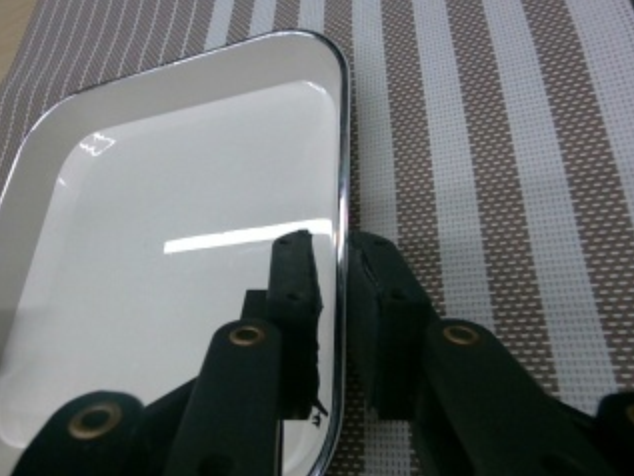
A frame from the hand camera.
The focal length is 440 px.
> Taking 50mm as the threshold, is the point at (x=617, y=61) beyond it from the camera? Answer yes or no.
Yes
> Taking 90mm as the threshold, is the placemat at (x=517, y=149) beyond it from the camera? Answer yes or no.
Yes
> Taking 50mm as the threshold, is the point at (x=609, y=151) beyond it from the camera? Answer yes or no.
Yes
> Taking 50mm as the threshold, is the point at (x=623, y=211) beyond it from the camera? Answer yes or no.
Yes
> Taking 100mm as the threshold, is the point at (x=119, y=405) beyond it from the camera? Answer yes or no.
No
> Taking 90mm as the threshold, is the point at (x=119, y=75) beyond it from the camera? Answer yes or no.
Yes
